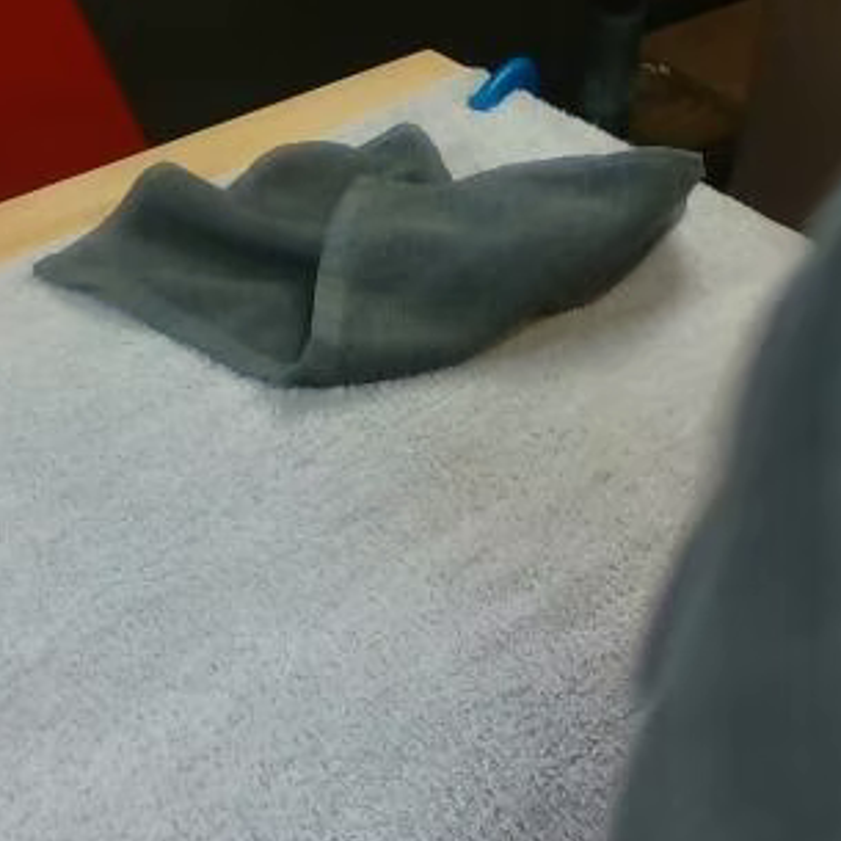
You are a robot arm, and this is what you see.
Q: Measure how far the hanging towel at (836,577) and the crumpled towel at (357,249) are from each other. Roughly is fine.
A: 40 cm.
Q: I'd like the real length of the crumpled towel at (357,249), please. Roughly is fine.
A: 25 cm.
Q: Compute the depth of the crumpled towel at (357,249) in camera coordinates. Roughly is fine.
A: 68 cm.
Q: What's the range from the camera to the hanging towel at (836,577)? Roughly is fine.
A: 30 cm.
